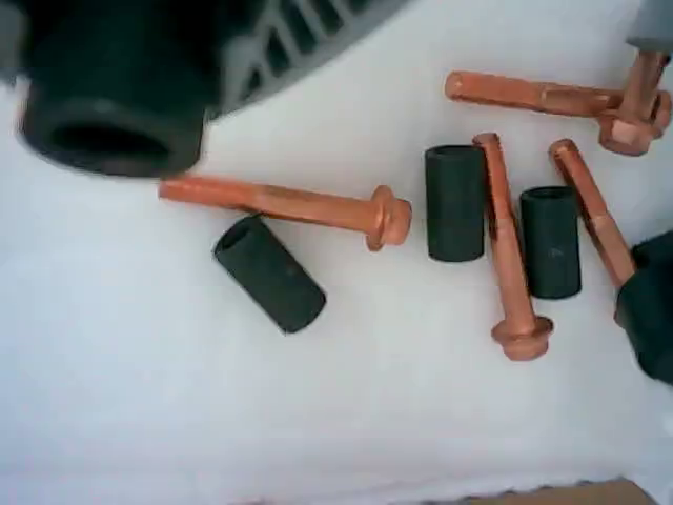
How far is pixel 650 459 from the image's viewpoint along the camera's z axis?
245 millimetres

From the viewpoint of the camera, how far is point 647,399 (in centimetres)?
25.2

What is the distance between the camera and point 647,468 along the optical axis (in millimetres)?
244

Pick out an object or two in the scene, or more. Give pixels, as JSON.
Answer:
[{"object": "black sleeve", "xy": [110, 110]}]

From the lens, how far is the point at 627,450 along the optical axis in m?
0.247

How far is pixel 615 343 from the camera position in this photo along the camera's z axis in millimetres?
259

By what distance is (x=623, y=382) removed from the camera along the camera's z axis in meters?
0.255
